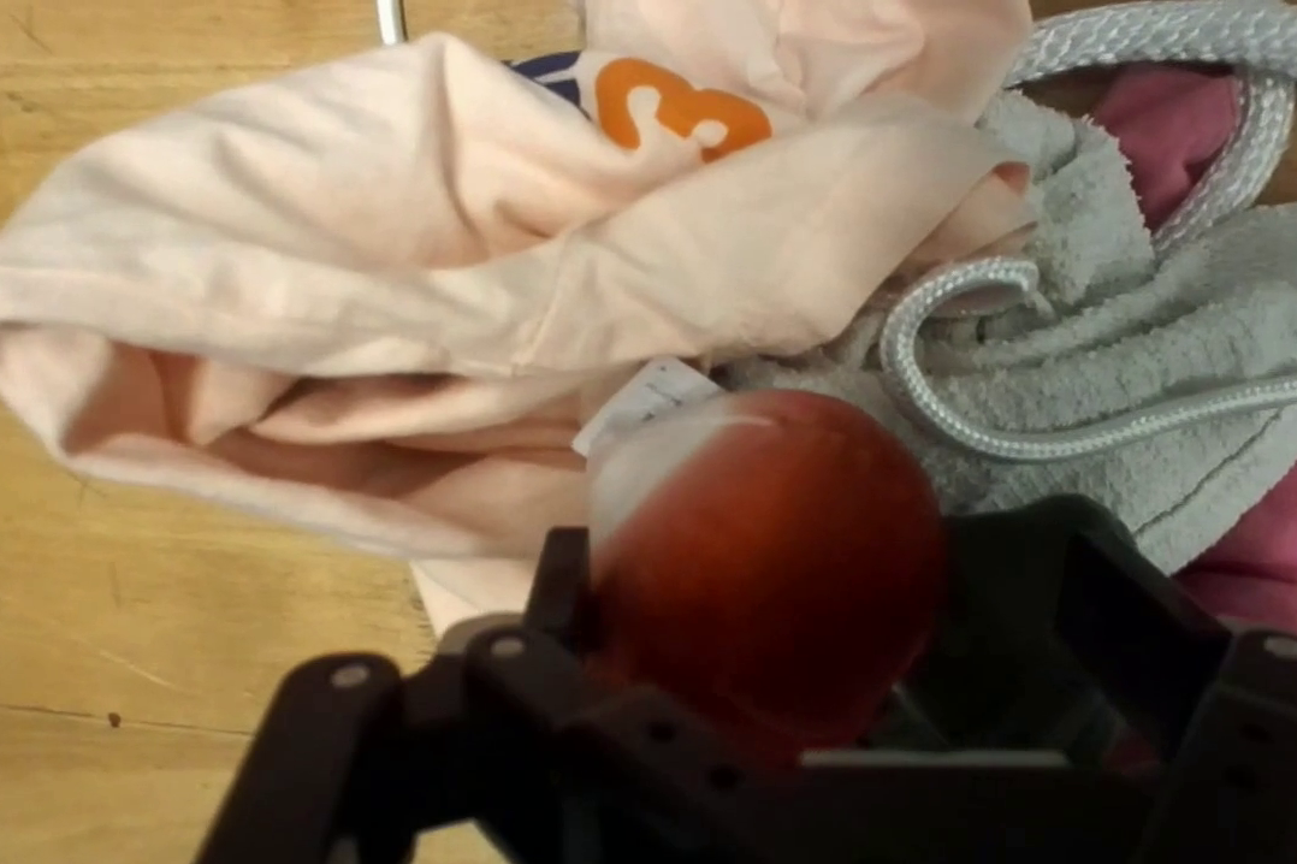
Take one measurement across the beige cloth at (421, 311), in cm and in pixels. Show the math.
Physical size ≈ 16.9 cm
Opposite edges: (21, 419), (1007, 154)
Size in pixels = √((1007 − 21)² + (419 − 154)²) = 1021 px
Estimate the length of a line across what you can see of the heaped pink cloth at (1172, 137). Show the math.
Physical size ≈ 3.0 cm
Opposite edges: (1110, 91), (1208, 165)
Size in pixels = √((1208 − 1110)² + (165 − 91)²) = 123 px
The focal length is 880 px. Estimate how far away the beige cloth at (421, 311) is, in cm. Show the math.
Distance = focal length × physical size / size in pixels = 880 × 16.9 / 1021 = 14.6 cm
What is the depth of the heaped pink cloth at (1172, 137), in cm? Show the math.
Distance = focal length × physical size / size in pixels = 880 × 3.0 / 123 = 21.5 cm
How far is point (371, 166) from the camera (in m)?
0.159
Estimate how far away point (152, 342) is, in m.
0.130
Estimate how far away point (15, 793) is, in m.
0.344
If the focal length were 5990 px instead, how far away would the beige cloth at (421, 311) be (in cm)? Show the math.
Distance = focal length × physical size / size in pixels = 5990 × 16.9 / 1021 = 99.1 cm
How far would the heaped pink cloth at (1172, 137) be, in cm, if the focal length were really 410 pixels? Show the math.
Distance = focal length × physical size / size in pixels = 410 × 3.0 / 123 = 10.0 cm
